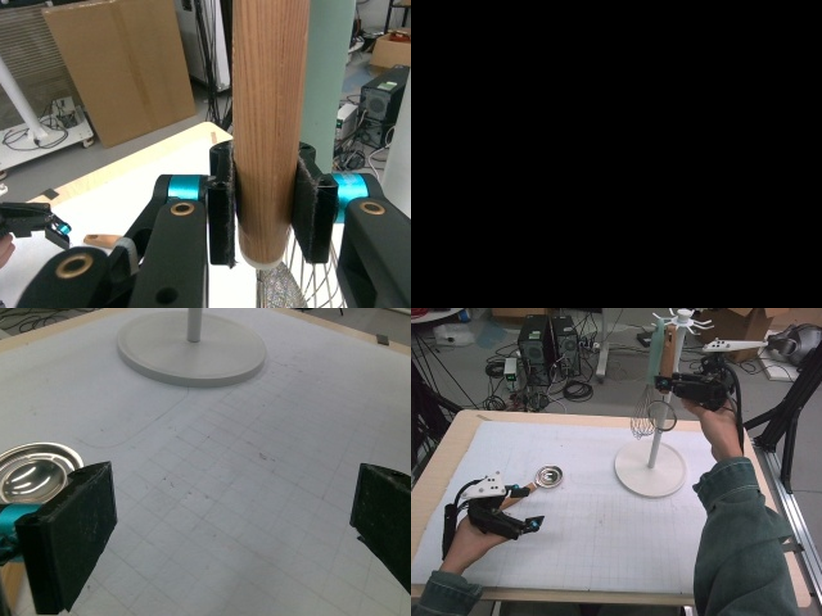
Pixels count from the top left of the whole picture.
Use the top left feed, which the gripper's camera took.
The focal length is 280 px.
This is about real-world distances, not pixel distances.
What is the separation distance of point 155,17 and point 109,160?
970 mm

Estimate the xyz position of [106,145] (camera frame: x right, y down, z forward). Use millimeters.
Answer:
(-701, -59, 2054)

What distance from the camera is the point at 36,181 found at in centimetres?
185.1

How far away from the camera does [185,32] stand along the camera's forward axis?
2.30 metres

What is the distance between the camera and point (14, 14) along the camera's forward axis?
2129 mm

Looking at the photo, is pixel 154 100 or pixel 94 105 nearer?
pixel 94 105

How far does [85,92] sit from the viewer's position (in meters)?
1.84

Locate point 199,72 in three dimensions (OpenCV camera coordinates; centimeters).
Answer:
(-4.5, -70.5, 242.6)

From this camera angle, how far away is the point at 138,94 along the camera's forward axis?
6.482ft

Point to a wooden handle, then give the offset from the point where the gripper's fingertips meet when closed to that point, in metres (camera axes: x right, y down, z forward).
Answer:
(270, 115), offset (-0.001, -0.019, -0.032)

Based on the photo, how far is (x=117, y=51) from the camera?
179.6 cm

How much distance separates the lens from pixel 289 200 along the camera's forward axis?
0.09 meters

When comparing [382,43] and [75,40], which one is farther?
[382,43]

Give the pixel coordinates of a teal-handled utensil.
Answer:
(328, 71)

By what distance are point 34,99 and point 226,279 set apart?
2.54 meters

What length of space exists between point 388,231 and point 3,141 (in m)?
2.66

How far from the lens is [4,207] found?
1.254 feet

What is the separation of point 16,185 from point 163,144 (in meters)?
1.54

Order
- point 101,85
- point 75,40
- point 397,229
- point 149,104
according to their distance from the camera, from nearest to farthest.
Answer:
point 397,229 → point 75,40 → point 101,85 → point 149,104
